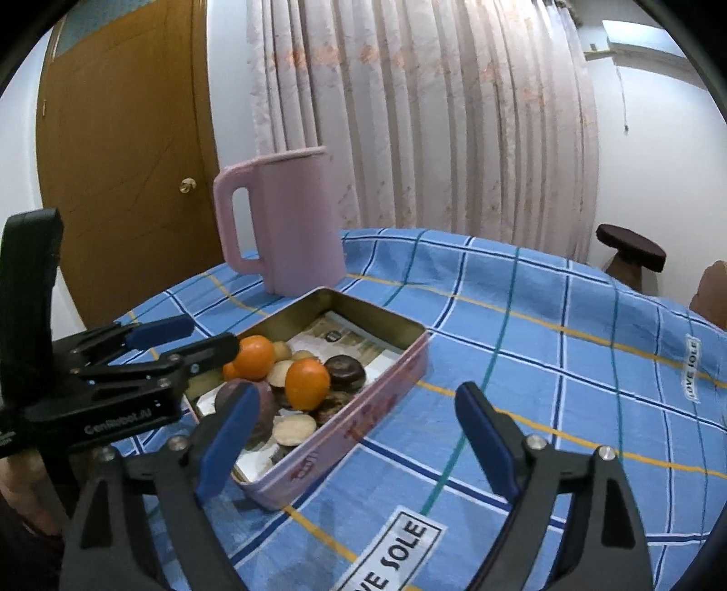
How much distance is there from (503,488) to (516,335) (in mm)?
267

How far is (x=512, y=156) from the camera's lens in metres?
1.115

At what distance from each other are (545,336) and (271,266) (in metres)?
0.387

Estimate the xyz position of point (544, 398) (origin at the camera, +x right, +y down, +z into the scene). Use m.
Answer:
(0.176, 0.081, 0.205)

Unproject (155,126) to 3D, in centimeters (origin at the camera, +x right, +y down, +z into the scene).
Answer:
(-72.2, -66.8, 63.8)

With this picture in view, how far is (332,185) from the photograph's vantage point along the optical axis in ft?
1.254

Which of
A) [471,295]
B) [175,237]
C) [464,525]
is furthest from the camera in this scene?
[175,237]

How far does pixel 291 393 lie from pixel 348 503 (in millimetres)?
92

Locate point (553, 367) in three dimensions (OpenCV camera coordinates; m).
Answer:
(0.208, 0.059, 0.233)

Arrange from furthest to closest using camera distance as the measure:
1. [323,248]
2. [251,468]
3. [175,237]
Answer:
[175,237] → [323,248] → [251,468]

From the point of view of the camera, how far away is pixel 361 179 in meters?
1.008

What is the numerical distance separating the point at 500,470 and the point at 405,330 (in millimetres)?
202

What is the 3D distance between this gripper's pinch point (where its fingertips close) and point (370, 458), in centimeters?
9.6

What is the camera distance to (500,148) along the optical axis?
1.074 metres

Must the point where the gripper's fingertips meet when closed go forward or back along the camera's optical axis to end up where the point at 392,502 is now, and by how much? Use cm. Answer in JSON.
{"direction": "forward", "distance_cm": 2.7}

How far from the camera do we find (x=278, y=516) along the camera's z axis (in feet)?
0.493

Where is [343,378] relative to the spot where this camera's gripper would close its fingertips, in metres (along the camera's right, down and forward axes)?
(-0.011, 0.021, 0.105)

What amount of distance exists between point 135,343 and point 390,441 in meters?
0.207

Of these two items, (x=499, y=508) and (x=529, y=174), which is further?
(x=529, y=174)

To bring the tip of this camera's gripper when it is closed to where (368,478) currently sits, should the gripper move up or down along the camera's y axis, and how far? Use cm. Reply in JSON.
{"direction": "down", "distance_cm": 8.4}

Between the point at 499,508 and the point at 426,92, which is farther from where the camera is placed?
the point at 426,92

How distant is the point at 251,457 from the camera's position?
191 millimetres

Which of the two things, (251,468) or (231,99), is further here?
(231,99)

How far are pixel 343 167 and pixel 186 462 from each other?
1044 mm

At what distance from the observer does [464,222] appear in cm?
126.6

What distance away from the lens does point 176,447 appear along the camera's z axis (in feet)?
0.215

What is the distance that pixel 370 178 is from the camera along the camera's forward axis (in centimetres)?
100.7
